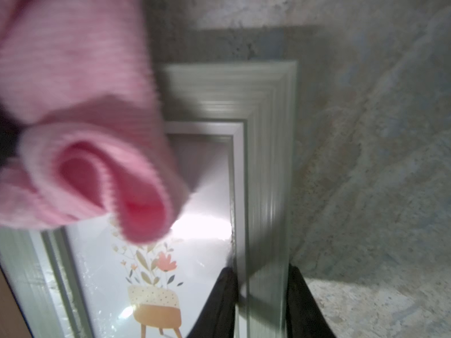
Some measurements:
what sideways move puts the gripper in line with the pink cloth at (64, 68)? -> 6.0 centimetres left, more or less.
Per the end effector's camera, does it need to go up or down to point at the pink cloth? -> Direction: up.
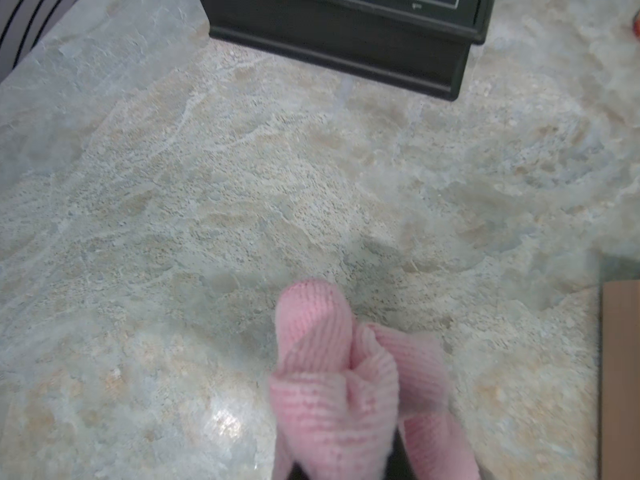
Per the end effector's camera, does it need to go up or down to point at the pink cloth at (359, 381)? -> Direction: up.
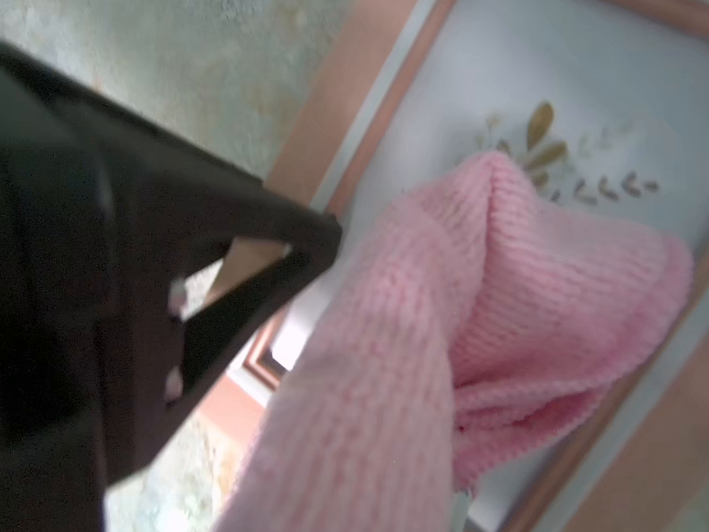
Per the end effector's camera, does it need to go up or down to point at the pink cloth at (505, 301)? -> Direction: up.
